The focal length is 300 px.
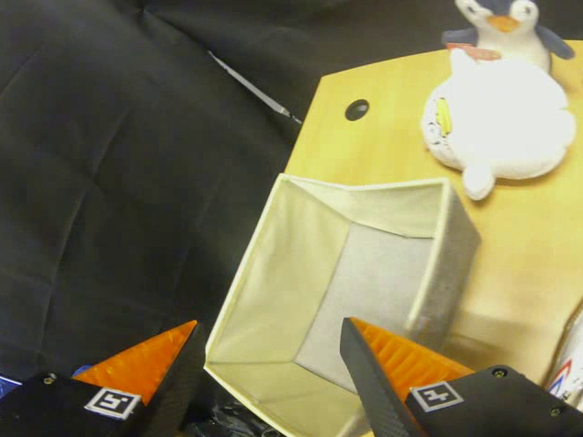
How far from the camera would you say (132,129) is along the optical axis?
0.729 meters

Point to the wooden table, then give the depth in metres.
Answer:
(528,251), 0.254 metres

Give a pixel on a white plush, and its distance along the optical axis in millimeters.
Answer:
[500,122], 229 millimeters

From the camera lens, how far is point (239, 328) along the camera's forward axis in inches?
12.36

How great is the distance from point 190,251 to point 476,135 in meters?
0.848

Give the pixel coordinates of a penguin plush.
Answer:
(500, 16)

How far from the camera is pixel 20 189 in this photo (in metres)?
0.552

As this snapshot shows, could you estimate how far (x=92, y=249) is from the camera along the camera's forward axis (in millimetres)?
708

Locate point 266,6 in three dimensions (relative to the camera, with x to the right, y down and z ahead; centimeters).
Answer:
(-4.6, -54.9, 51.9)

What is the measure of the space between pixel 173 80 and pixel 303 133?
0.461 m

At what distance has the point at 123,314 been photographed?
78.1 cm

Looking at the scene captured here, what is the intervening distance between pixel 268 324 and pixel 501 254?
0.290m

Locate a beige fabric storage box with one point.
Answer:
(271, 269)

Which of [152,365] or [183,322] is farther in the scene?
[183,322]

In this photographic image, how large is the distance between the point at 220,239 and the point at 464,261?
0.810m

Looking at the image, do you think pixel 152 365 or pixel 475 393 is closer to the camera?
pixel 475 393

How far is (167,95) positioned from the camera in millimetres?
755

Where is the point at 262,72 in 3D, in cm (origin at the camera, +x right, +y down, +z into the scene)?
(-8.4, -51.2, 81.6)

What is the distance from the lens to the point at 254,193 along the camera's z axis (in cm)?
99.6

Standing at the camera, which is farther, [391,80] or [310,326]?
[391,80]

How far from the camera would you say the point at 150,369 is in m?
0.091
